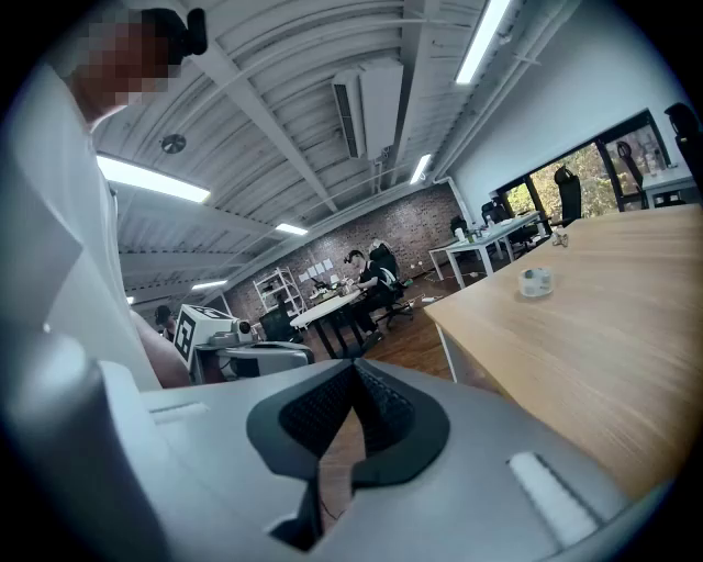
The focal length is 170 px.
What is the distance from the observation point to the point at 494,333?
30.8cm

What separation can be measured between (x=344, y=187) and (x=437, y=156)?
234.1 centimetres

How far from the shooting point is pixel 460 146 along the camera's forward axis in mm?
2349

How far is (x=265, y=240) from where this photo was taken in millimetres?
4076

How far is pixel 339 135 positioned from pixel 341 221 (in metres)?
2.299

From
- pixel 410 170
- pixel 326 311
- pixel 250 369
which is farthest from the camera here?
pixel 410 170

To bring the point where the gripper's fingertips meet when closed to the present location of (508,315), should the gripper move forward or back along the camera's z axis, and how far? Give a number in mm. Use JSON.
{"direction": "forward", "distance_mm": 221}

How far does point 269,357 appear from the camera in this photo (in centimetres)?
13.8

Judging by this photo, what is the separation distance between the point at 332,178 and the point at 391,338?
2.940 metres

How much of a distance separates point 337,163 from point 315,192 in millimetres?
837

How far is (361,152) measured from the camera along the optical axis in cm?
211.5

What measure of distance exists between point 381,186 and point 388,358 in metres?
3.839

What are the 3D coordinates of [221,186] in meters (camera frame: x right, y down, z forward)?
(-1.825, -1.300, 1.765)

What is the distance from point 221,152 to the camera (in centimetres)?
129.3

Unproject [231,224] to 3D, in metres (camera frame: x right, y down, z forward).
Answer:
(-2.135, -0.973, 2.453)

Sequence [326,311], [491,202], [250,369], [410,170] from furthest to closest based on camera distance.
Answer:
[410,170], [491,202], [326,311], [250,369]

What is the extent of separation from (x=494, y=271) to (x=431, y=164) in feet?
9.798

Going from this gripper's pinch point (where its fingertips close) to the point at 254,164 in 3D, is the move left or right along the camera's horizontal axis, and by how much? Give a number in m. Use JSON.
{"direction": "left", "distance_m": 1.301}

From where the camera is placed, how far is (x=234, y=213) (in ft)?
8.193

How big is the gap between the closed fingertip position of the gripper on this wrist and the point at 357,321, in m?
2.126

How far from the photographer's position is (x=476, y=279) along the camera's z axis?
2.299m

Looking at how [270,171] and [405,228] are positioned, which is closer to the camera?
[270,171]

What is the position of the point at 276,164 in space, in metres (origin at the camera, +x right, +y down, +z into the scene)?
(-1.085, -1.627, 1.940)

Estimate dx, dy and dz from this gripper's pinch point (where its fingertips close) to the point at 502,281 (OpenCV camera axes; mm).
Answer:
(538, -48, 375)

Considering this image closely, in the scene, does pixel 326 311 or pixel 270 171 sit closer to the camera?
pixel 326 311

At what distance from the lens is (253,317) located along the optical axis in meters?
4.363
